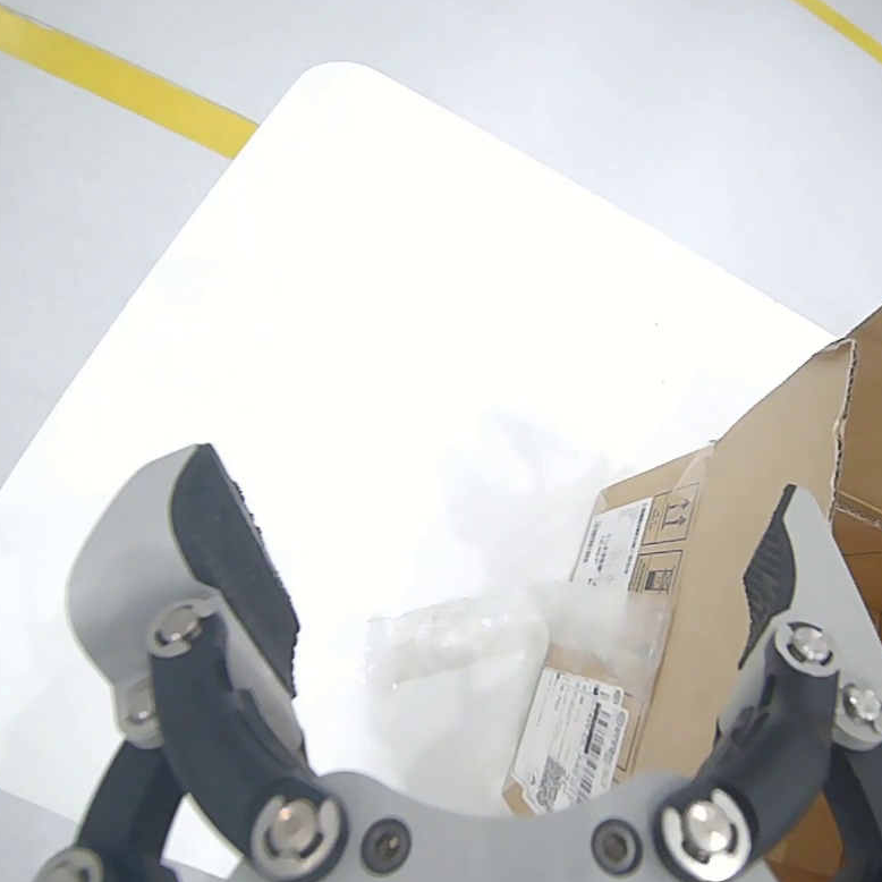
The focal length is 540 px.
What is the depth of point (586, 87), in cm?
131.7
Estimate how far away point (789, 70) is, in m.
1.541
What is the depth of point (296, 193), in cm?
42.6
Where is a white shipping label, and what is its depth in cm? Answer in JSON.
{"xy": [615, 535], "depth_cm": 38.1}
